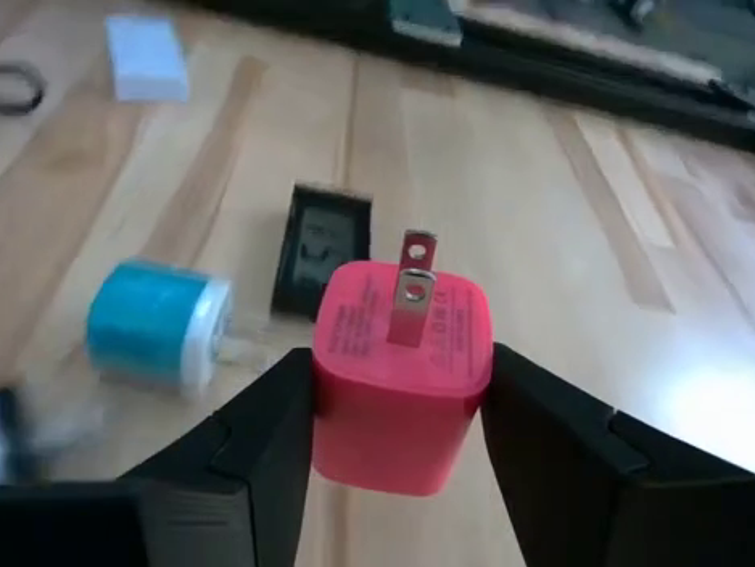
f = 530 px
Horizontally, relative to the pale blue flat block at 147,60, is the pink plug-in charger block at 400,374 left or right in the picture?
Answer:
right
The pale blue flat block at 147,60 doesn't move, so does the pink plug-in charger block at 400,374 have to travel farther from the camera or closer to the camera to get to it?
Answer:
farther
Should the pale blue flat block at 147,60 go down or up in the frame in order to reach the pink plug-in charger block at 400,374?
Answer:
down
